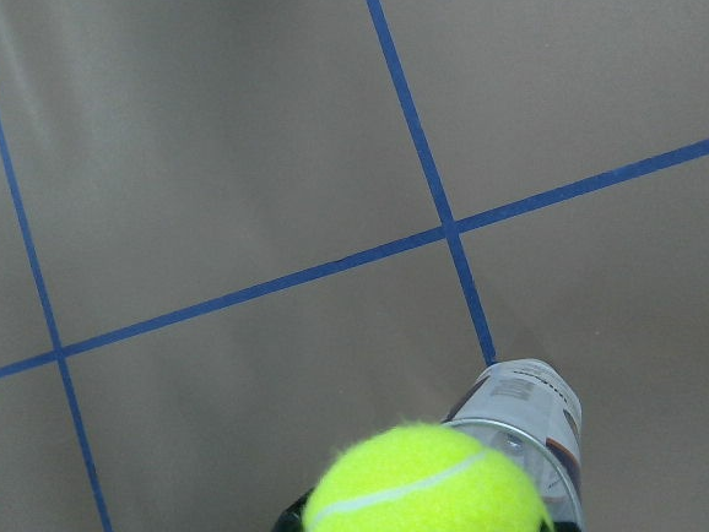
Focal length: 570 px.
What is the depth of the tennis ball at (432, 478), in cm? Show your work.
True span ≈ 5.6 cm
Edges: (321, 478), (529, 478)
Apparent span = 529 - 321 = 208 px
Depth = focal length × true span / apparent span = 570 × 5.6 / 208 = 15.3 cm
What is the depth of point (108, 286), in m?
0.530
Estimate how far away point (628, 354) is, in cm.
40.0
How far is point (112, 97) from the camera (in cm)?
52.1
